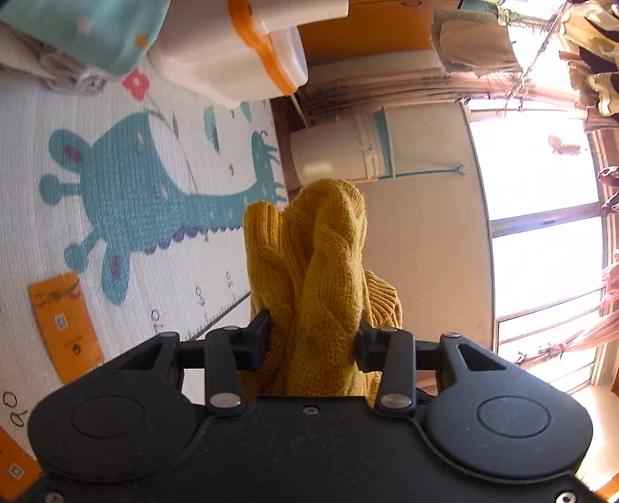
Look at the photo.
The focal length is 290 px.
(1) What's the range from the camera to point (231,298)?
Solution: 489 mm
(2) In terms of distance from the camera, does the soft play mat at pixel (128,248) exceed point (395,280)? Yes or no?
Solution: no
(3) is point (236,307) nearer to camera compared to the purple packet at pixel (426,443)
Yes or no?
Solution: no purple packet in view
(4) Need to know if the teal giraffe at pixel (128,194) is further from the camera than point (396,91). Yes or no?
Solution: no
